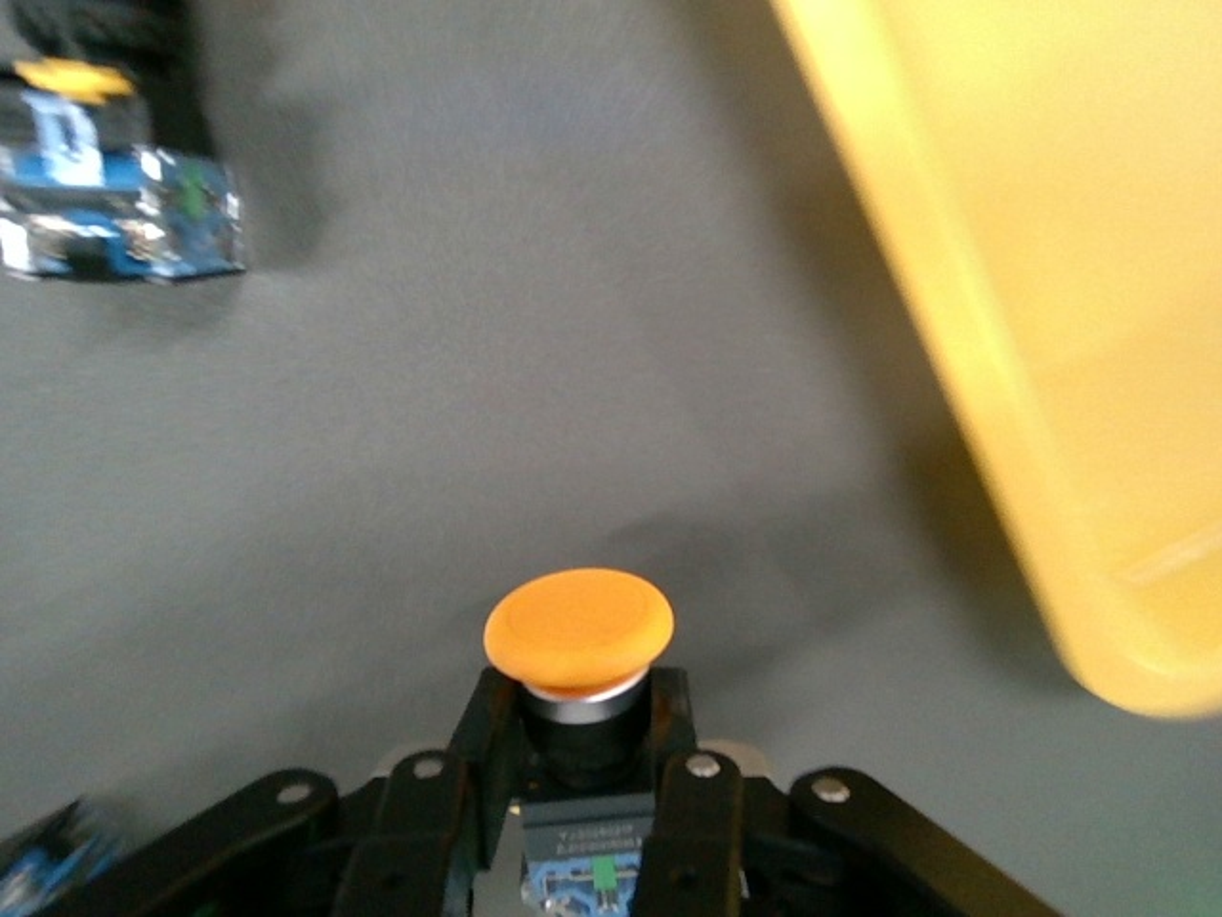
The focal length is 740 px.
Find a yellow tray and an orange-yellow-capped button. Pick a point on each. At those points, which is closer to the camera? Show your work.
Yellow tray: pixel (1033, 144), depth: about 18.1 cm
Orange-yellow-capped button: pixel (575, 631), depth: about 14.4 cm
Comparison: 14.4 < 18.1
Closer to the camera: orange-yellow-capped button
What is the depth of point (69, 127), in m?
0.14
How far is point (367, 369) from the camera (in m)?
0.19
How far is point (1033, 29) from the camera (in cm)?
17.3
